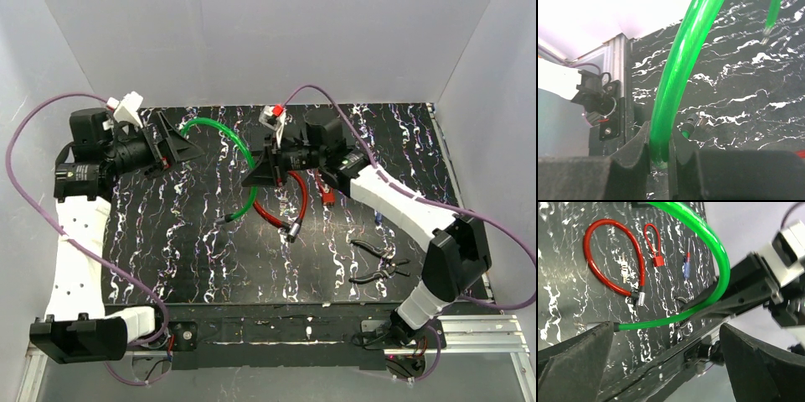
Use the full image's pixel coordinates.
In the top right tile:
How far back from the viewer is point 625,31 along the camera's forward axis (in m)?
0.692

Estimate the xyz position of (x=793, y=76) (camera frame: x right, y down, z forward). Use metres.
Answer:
(0.257, -0.049, 0.389)

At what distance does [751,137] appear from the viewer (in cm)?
37.0

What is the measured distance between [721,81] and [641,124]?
237 mm

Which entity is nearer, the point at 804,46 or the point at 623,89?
the point at 804,46

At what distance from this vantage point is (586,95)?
0.434 m

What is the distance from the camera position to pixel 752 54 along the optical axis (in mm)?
450

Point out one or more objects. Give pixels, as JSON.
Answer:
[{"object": "green cable", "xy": [675, 75]}]

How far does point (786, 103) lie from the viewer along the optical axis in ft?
1.224

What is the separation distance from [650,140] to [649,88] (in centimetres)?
43.4

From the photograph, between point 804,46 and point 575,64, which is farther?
point 575,64

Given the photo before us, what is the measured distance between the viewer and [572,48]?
28.29 inches

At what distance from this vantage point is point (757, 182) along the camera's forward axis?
0.111 feet

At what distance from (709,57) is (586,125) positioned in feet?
1.418

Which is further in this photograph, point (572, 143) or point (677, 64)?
point (572, 143)

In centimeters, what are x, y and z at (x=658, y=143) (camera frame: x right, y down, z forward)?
(-0.7, 2.4, 10.1)

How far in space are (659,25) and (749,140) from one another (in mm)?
482

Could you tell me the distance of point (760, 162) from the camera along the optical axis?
0.036 metres
